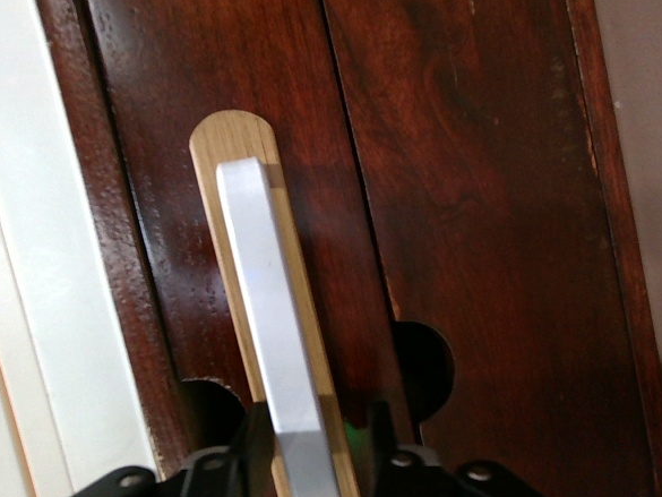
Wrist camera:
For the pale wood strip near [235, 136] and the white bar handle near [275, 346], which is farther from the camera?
pale wood strip

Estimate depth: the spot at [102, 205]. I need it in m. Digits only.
0.151

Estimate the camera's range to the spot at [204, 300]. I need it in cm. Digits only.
15.7

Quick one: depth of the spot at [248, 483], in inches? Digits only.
4.9

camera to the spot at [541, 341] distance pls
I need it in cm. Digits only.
17.1

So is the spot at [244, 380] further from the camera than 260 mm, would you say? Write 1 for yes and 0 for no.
0

